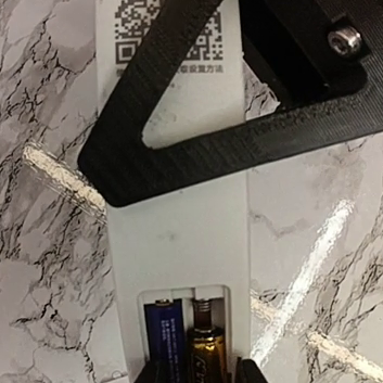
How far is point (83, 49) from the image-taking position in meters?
0.231

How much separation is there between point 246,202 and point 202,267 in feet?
0.064

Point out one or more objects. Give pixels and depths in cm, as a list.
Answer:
- remote control [180, 243]: 8.8 cm
- gold-black battery [209, 373]: 9.0 cm
- blue battery [166, 335]: 9.2 cm

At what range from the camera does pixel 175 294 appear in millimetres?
93

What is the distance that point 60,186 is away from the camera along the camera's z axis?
218 mm

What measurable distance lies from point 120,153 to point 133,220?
17mm

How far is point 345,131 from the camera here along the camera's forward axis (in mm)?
72

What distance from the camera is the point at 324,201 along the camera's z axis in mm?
232

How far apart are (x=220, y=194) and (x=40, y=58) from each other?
0.202m

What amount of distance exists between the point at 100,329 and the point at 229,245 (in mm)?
152

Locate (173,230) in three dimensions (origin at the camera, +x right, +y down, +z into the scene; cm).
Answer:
(-0.4, 0.9, 8.7)

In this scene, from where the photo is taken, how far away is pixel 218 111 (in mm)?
83

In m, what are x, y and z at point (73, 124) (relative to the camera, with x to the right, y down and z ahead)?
(-0.076, -0.043, 0.224)

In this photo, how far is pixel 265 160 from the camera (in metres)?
0.077

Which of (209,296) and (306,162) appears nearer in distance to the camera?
(209,296)

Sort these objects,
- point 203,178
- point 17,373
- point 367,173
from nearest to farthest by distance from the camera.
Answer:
point 203,178 → point 17,373 → point 367,173

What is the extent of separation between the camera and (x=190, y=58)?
81 mm

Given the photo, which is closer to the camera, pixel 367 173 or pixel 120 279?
pixel 120 279
